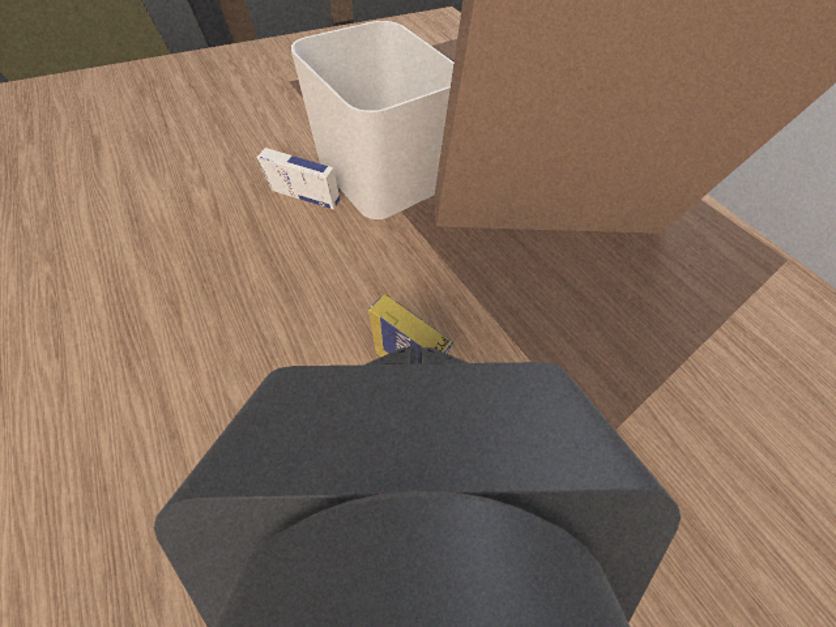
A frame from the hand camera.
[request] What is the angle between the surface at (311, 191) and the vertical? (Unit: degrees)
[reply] 0 degrees
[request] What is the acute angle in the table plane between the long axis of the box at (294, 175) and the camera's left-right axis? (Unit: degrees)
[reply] 19 degrees
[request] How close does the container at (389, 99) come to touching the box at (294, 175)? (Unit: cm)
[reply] 0.9 centimeters
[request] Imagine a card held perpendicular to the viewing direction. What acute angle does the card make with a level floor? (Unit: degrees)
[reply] 27 degrees
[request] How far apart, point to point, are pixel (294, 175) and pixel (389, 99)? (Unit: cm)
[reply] 15.8 centimeters
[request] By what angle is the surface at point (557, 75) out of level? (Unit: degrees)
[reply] 90 degrees
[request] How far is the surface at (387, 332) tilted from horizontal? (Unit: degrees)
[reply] 89 degrees
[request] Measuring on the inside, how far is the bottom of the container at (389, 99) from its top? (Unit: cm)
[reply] 10.8 centimeters
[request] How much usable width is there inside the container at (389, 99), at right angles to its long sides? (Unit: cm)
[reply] 11.2 centimeters
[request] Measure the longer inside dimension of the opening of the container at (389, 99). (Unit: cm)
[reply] 12.5 centimeters
